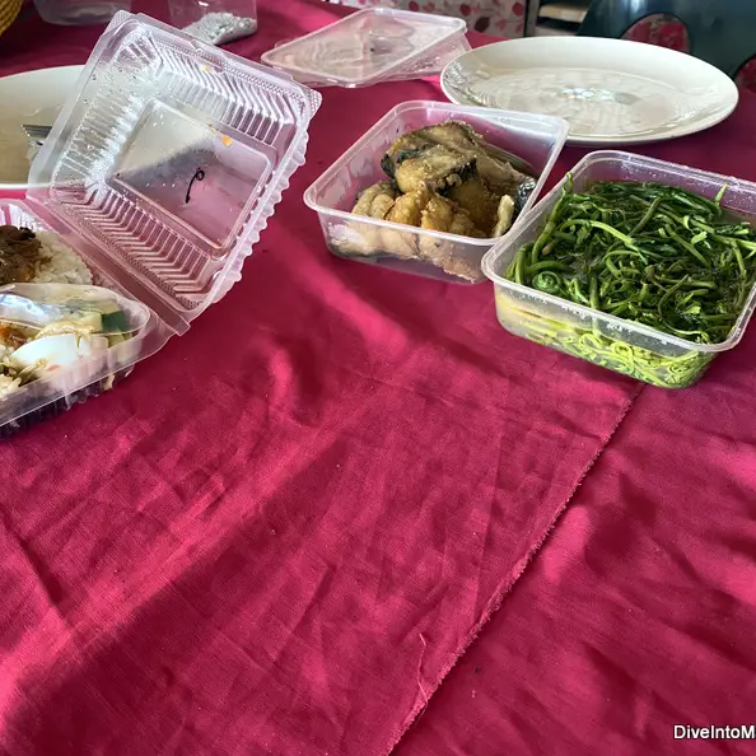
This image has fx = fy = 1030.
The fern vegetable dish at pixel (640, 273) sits 55.8 centimeters from the camera.
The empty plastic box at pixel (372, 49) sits 87.4 centimeters from the camera.
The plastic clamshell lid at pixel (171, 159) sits 67.8 centimeters from the camera.
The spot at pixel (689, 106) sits 74.8 centimeters from the camera.
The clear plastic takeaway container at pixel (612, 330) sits 53.6 centimeters from the camera.
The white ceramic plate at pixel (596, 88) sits 78.1 centimeters from the camera.
